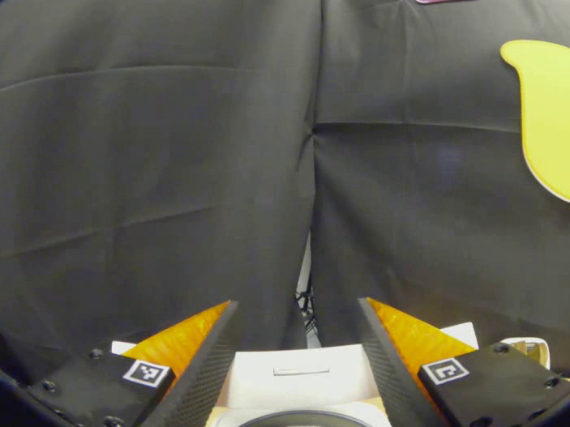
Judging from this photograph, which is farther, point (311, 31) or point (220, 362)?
point (311, 31)

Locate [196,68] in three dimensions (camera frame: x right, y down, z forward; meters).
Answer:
(-0.218, -0.386, 0.499)

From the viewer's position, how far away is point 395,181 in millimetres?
553

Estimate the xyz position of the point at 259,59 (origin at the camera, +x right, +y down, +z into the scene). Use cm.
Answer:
(-7.2, -44.9, 55.6)

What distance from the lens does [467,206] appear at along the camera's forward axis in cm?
42.3

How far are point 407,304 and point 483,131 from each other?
511 millimetres

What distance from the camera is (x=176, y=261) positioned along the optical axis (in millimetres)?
608

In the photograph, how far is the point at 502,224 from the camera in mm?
365

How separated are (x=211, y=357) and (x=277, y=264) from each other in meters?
0.650

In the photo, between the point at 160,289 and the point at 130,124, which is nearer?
the point at 130,124

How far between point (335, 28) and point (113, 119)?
2.157 ft

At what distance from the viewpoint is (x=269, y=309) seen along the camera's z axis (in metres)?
0.765

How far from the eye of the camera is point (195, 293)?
25.64 inches

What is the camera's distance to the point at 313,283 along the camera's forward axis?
0.860 m

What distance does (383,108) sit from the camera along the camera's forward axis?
52.4cm

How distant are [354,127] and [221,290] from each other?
0.610 meters

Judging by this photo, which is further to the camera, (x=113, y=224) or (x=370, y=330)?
(x=113, y=224)
